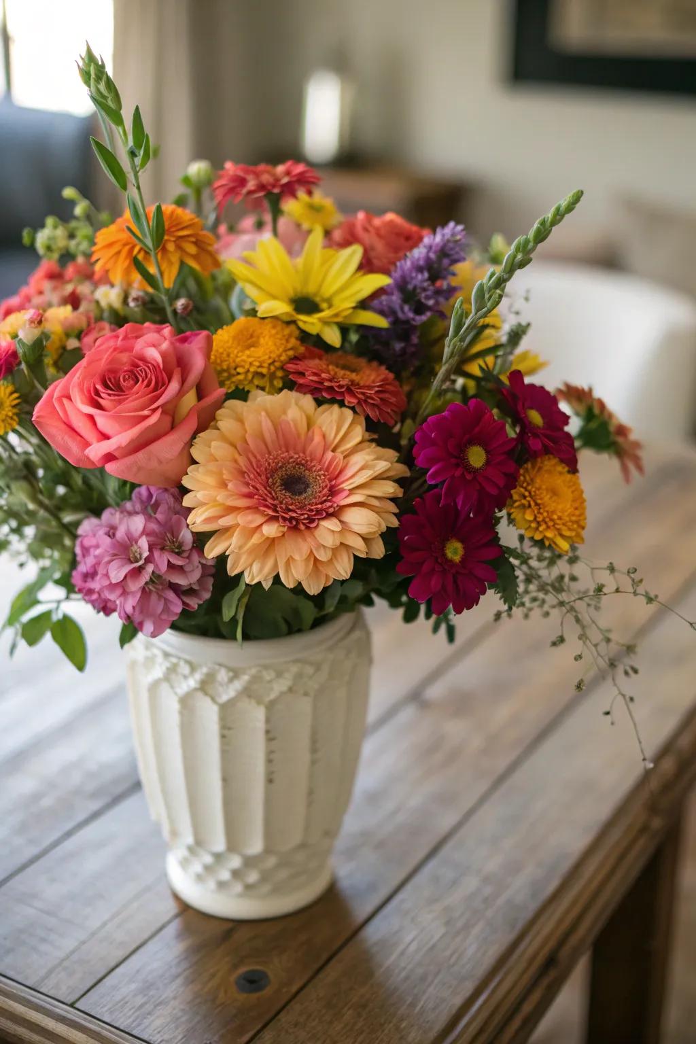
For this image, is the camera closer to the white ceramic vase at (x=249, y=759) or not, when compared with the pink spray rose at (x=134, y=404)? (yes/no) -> No.
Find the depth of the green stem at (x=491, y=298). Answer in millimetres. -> 866 millimetres.
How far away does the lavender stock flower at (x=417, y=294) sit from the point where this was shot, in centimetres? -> 95.4 centimetres.
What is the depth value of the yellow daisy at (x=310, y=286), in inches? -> 37.8 inches.
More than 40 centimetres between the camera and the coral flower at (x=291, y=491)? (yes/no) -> Yes.
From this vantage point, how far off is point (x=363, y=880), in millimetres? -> 1107 millimetres.
